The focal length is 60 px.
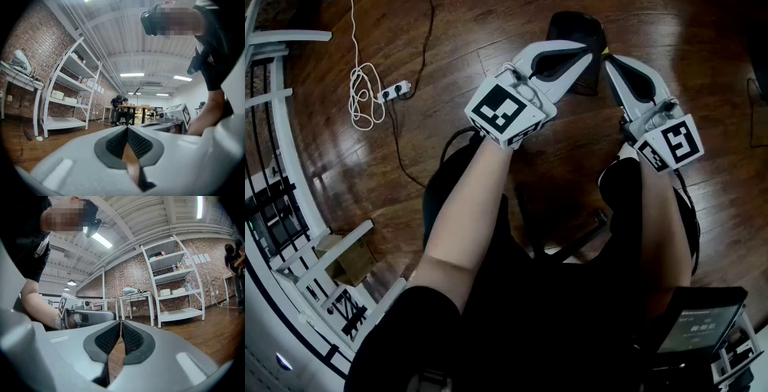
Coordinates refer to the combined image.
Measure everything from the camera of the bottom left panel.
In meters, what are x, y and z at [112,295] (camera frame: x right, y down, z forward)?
(-0.447, 0.074, 2.508)

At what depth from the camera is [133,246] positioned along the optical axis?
1.682 meters

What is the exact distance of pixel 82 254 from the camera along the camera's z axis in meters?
1.839

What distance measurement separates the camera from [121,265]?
2298 millimetres

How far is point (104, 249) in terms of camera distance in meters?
2.066

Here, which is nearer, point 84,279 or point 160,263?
point 160,263

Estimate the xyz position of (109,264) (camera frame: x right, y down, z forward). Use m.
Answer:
(-0.706, -1.539, 2.763)

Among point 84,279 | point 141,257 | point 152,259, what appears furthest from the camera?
point 84,279

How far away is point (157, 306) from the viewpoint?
3.074 feet

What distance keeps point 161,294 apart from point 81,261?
374.0 centimetres

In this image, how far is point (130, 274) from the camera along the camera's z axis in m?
2.008

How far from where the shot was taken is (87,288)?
160.49 inches

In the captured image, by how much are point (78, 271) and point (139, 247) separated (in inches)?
148.15

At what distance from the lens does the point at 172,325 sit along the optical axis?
79.8 centimetres

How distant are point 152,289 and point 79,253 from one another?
298.5 cm

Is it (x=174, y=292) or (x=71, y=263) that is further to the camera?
(x=71, y=263)

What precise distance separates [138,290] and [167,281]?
0.860m

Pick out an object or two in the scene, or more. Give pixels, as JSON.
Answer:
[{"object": "red brick wall", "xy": [214, 242]}]
